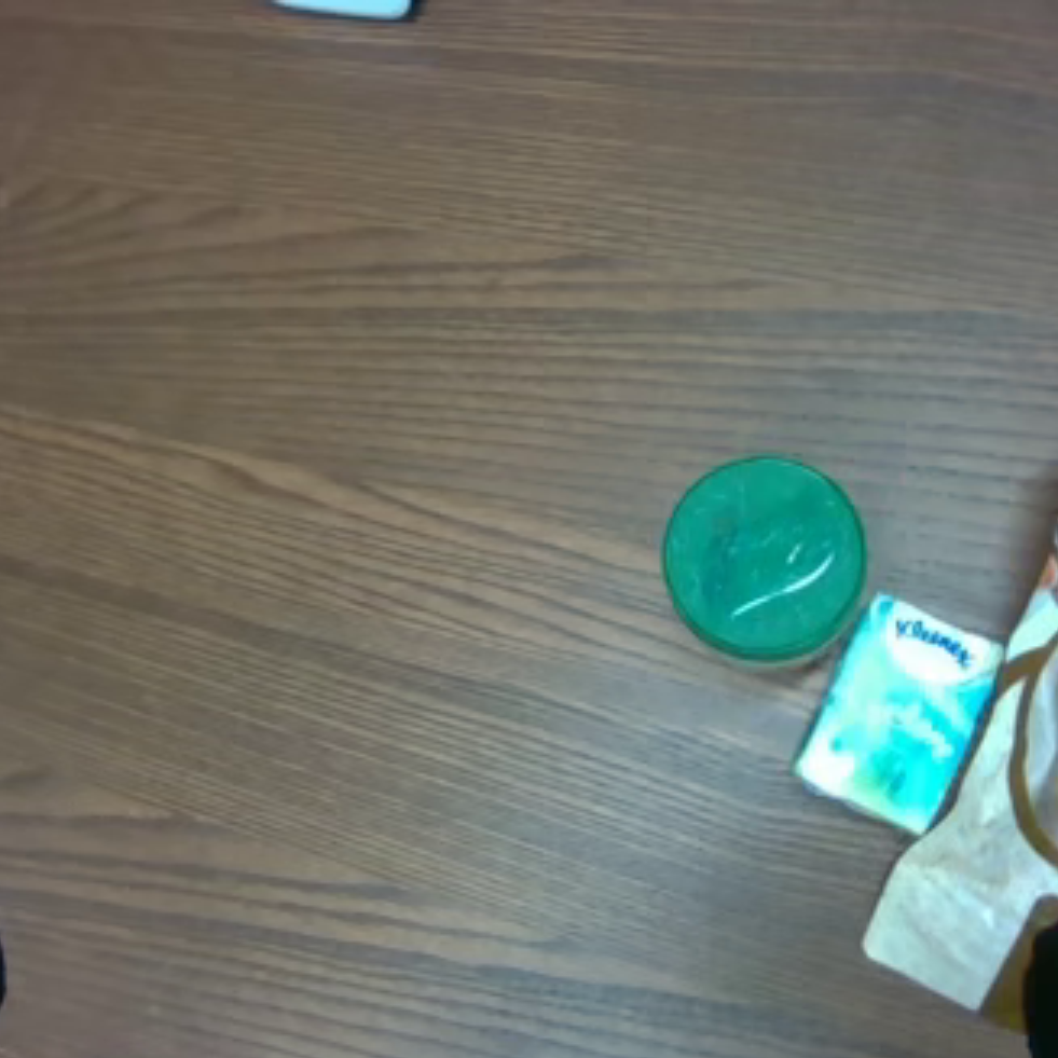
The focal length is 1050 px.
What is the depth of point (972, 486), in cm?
41.0
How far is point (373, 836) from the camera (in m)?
0.443
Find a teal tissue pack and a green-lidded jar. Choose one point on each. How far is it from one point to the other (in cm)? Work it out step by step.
Teal tissue pack: pixel (914, 681), depth ≈ 37.5 cm
Green-lidded jar: pixel (761, 551), depth ≈ 34.1 cm
Difference across the image ≈ 7.7 cm
Depth difference = 37.5 - 34.1 = 3.4 cm
Total distance = sqrt(difference across the image^2 + depth difference^2) = sqrt(7.7^2 + 3.4^2) = 8.4 cm
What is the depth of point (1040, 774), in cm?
35.3
